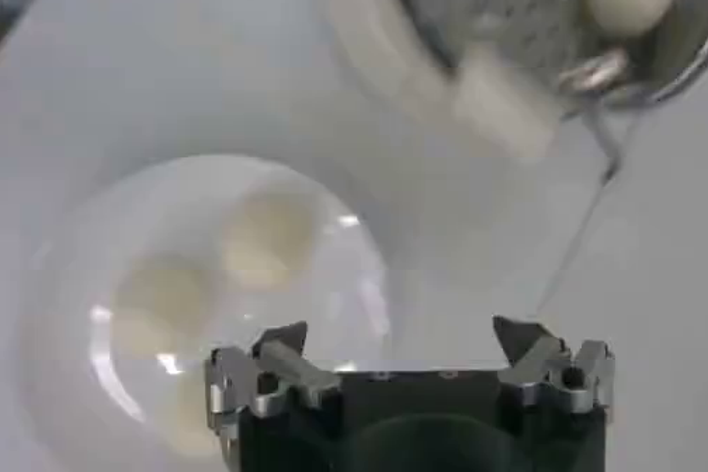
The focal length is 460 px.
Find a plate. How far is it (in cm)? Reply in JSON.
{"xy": [70, 292], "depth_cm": 35.4}
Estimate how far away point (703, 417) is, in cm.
71.9
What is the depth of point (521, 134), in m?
0.292
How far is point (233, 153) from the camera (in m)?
0.405
